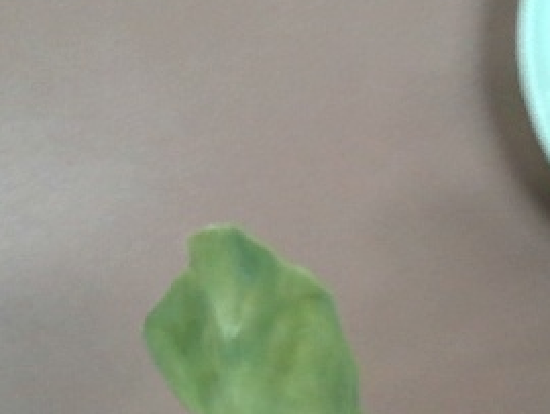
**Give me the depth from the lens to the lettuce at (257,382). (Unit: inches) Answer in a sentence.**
Looking through the camera, the lettuce at (257,382) is about 5.5 in away.

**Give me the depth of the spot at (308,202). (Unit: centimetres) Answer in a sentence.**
In camera coordinates, the spot at (308,202) has a depth of 34.8 cm.

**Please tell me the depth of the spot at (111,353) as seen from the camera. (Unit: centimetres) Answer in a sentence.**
From where the picture was taken, the spot at (111,353) is about 35.9 cm away.

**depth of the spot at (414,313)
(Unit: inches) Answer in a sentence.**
Along the camera's viewing axis, the spot at (414,313) is 13.7 in out.

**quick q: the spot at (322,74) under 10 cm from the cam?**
No.

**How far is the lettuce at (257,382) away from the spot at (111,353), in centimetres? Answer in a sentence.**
The estimated distance from the spot at (111,353) to the lettuce at (257,382) is 23.2 cm.

